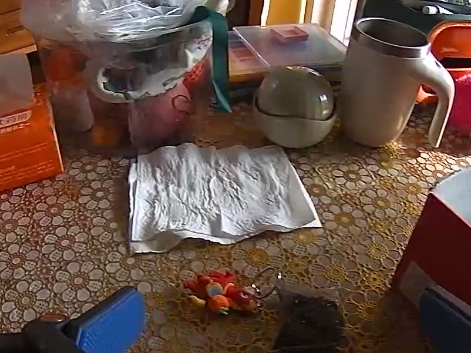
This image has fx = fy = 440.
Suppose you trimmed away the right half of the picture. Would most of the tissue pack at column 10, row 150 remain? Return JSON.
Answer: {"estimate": "yes"}
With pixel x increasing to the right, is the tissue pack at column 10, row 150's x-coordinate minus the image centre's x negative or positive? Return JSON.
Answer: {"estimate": "negative"}
